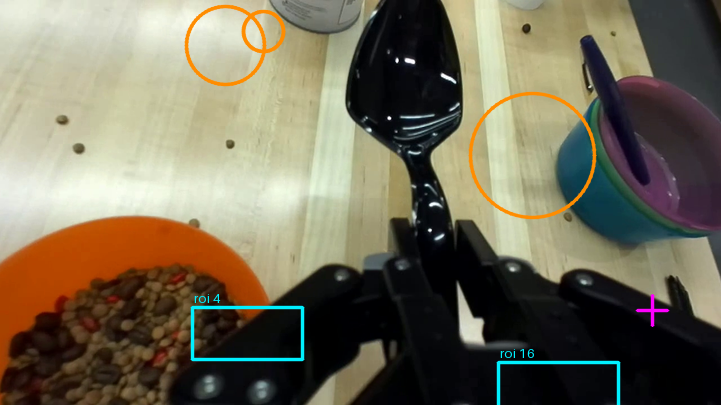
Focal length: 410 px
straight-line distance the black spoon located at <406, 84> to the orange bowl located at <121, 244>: 14.4 centimetres
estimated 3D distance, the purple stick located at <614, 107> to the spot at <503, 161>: 8.0 centimetres
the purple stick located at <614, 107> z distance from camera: 26.8 centimetres
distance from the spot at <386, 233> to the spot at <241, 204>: 9.0 centimetres
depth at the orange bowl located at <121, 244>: 18.6 centimetres
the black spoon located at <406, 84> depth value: 16.9 centimetres
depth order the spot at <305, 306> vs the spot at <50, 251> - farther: the spot at <50, 251>
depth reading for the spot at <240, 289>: 19.3 centimetres
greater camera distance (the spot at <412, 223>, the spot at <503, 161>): the spot at <503, 161>
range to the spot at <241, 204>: 24.4 centimetres
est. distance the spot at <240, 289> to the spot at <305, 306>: 10.0 centimetres
